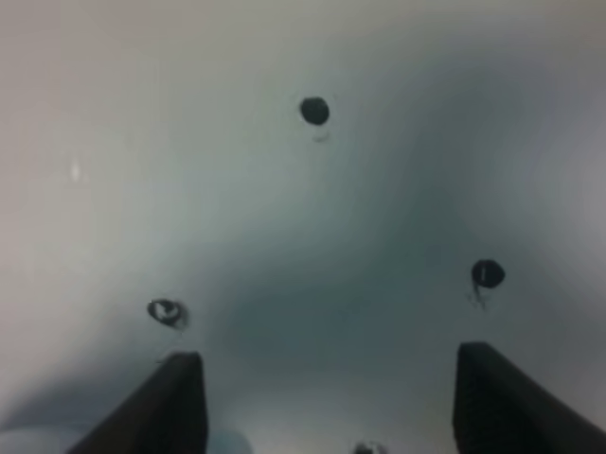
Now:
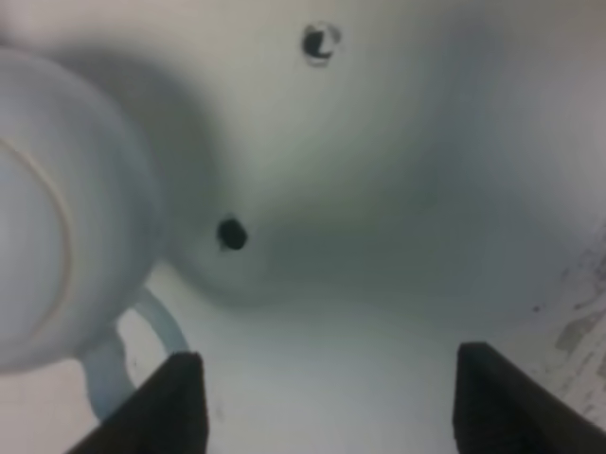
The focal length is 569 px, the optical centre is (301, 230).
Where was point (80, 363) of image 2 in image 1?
out of view
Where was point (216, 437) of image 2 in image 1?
out of view
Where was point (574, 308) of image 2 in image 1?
out of view
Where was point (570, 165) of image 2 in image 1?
out of view
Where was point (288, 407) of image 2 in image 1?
out of view
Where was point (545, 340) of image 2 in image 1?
out of view
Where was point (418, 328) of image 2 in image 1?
out of view
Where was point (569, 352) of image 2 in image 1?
out of view
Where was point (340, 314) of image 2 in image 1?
out of view
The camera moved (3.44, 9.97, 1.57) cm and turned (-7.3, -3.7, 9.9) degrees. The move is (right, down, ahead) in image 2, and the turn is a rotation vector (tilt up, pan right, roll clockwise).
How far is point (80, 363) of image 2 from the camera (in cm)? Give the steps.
In image 1: out of view, so can't triangulate
Depth ≈ 19.0 cm
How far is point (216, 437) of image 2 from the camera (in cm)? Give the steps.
In image 1: out of view, so can't triangulate
Depth ≈ 20.0 cm
